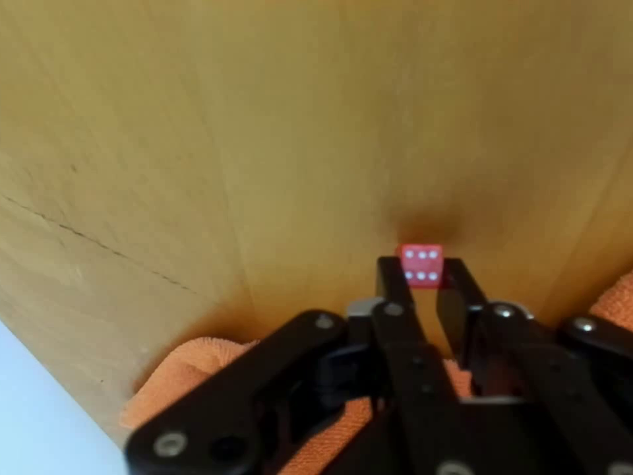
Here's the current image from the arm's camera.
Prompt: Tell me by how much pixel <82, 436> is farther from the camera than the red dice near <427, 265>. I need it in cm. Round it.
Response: Depth-wise, pixel <82, 436> exceeds the red dice near <427, 265> by 33cm.

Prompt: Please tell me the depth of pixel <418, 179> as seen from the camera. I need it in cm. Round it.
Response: Measured from the camera, pixel <418, 179> is 16cm away.

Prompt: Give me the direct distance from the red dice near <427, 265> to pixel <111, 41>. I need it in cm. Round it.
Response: The distance of the red dice near <427, 265> from pixel <111, 41> is about 12cm.

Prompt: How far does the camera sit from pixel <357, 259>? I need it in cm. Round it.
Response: Seen from the camera, pixel <357, 259> lies at a depth of 19cm.

